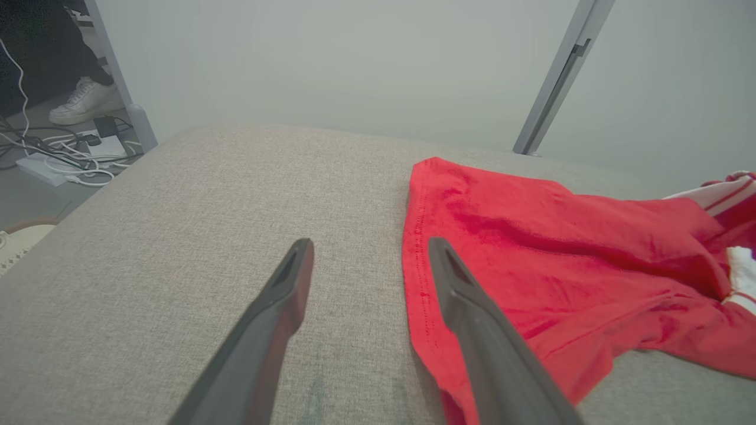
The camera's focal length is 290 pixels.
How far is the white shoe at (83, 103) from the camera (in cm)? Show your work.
Real size ≈ 13.7 cm
Edges: (76, 84), (89, 119)
Size in the image = √((89 - 76)² + (119 - 84)²) = 37 px
Depth = focal length · real size / size in the image = 290 · 13.7 / 37 = 107.4 cm
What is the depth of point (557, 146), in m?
0.72
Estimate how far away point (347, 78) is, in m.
0.63
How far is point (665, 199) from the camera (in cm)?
28.0
